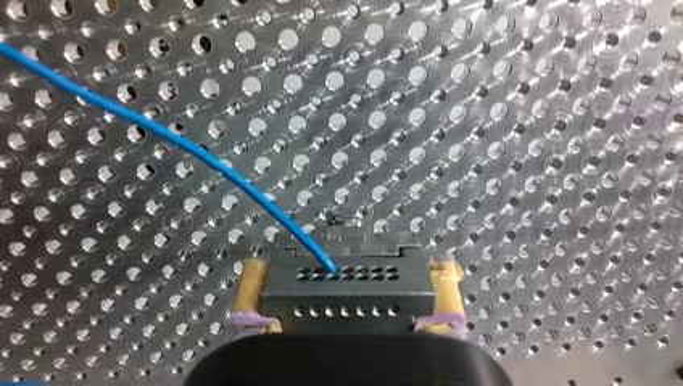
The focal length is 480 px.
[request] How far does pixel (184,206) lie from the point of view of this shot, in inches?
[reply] 10.2 in
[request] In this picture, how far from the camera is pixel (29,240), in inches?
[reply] 10.4 in
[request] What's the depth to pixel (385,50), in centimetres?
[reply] 22.9 cm
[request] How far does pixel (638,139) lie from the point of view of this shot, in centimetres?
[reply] 24.8 cm
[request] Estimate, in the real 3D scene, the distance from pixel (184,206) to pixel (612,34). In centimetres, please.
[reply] 22.7 cm
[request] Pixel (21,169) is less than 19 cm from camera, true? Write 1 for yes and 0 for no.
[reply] 0
